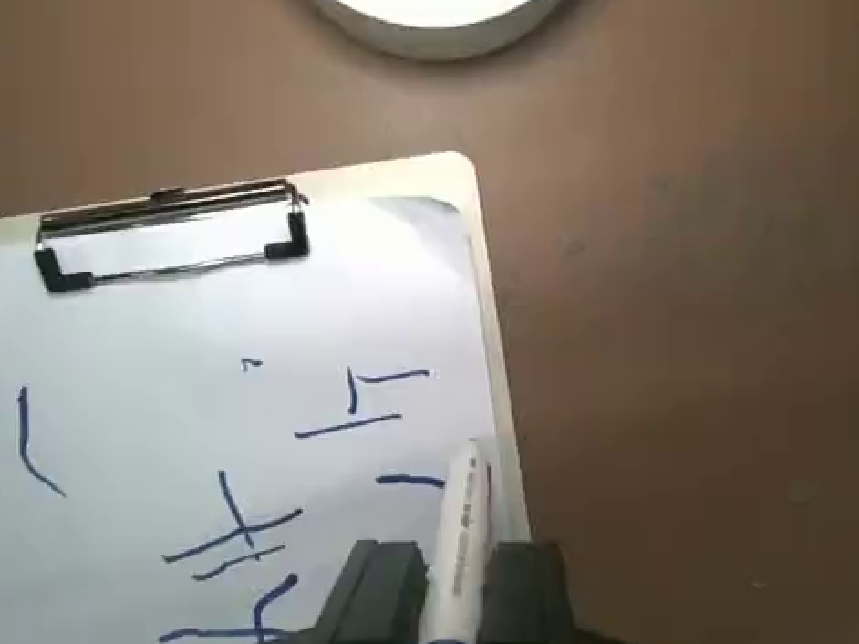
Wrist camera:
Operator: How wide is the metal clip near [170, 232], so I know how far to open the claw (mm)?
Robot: 31mm
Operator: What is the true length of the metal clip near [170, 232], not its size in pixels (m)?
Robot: 0.096m
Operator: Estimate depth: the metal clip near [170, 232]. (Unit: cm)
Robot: 25.3cm
